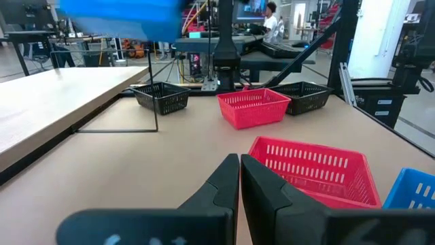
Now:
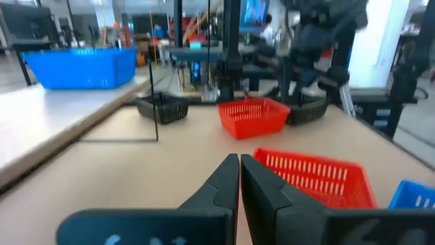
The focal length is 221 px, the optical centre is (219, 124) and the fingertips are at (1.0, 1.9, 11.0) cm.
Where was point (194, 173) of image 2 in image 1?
[194, 163]
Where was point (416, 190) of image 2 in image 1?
[417, 178]
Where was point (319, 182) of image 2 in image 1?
[319, 170]
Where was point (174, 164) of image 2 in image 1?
[174, 154]
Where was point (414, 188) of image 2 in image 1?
[415, 176]
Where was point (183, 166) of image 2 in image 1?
[184, 156]
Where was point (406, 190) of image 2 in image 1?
[407, 179]
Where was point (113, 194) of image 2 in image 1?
[112, 185]
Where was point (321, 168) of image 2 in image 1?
[322, 157]
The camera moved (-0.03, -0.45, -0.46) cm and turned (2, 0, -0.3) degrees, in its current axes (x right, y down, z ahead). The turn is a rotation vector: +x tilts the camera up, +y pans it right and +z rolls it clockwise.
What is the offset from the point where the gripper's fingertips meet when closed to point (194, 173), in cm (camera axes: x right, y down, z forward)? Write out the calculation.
Same point in image 1: (194, 163)
Lens distortion: small
With the camera's turn undone = (194, 163) rotated by (-2, 0, 0.3) degrees = (194, 171)
Parallax in y = 171 - 173 = -2 px, too small to triangulate
Depth ≈ 33.7 cm
Right of the camera = (x - centre x) × depth / focal length = (194 - 219) × 33.7 / 221 = -3.8 cm
Down from the camera = (y - centre y) × depth / focal length = (173 - 124) × 33.7 / 221 = 7.5 cm
From the fingertips = (right, down, depth) - fingertips = (-3.8, 7.5, 33.7) - (1.0, 1.9, 11.0) = (-4.8, 5.6, 22.7) cm
Between the fingers? no
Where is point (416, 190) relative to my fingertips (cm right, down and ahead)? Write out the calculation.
Same point in image 1: (417, 178)
Lens distortion: small
With the camera's turn undone = (417, 178) rotated by (-2, 0, 0.3) degrees = (419, 187)
Parallax in x = 419 - 416 = 3 px, too small to triangulate
Depth ≈ 25.0 cm
Right of the camera ≈ 22.6 cm
Down from the camera ≈ 7.6 cm
From the fingertips = (right, down, depth) - fingertips = (22.6, 7.6, 25.0) - (1.0, 1.9, 11.0) = (21.6, 5.7, 14.0) cm
Between the fingers? no
